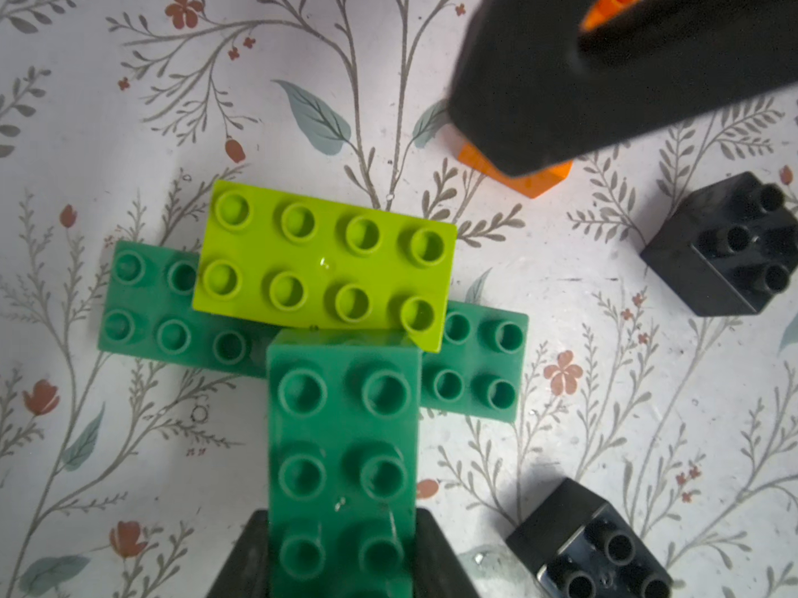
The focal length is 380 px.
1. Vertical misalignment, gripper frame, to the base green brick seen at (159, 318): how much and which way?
3.3 cm up
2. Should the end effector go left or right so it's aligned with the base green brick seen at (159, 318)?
left
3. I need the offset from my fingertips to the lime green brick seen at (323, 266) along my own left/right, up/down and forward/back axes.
0.6 cm left / 5.6 cm up / 2.6 cm forward
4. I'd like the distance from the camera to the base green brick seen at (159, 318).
11.8 cm
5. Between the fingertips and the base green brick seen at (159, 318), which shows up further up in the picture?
the base green brick seen at (159, 318)
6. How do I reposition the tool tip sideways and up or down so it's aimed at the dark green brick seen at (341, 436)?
0.1 cm left / 3.4 cm up
